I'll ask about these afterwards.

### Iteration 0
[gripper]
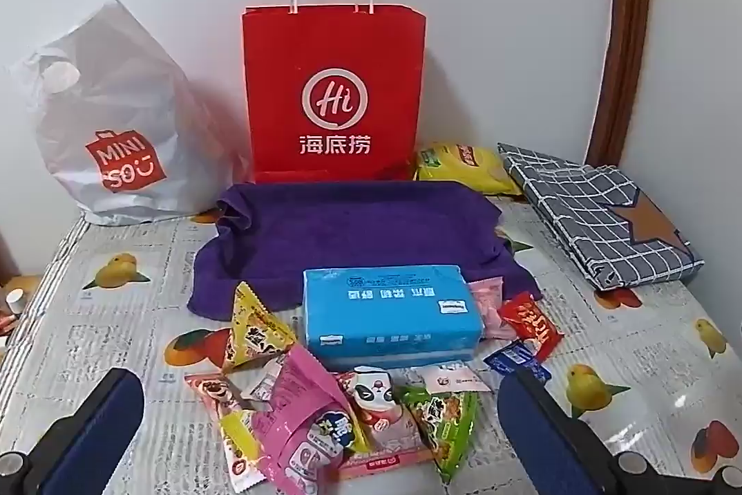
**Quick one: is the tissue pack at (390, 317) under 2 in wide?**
No


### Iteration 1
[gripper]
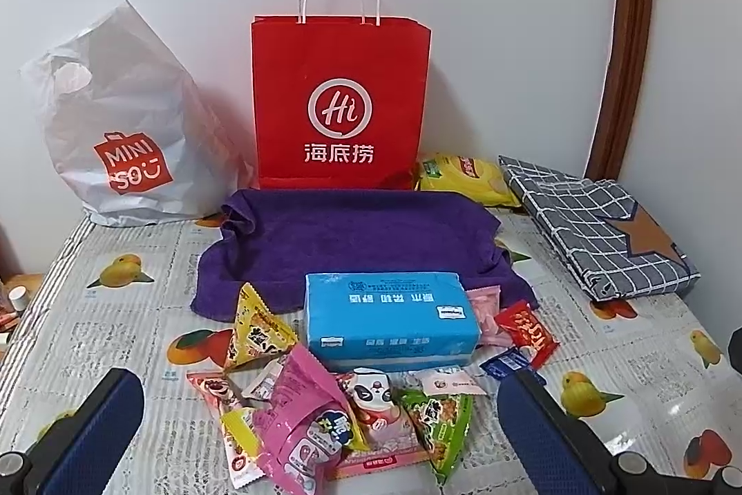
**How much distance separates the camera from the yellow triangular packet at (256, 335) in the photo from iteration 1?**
14.0 in

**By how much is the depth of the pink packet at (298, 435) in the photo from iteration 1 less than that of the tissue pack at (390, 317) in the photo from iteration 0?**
3.4 in

